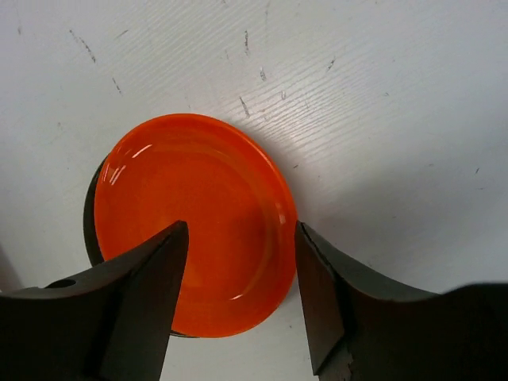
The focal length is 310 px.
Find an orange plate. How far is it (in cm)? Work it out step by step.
Position in the image: (199, 198)
Endpoints: (120, 140), (279, 303)
Size in the image = √((279 − 120)² + (303 − 140)²) = 228 px
Actual size ≈ 15.0 cm
Distance = focal length × actual size / size in the image = 310 × 15.0 / 228 = 20.4 cm
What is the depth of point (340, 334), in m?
0.074
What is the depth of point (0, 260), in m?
0.291
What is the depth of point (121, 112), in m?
0.241
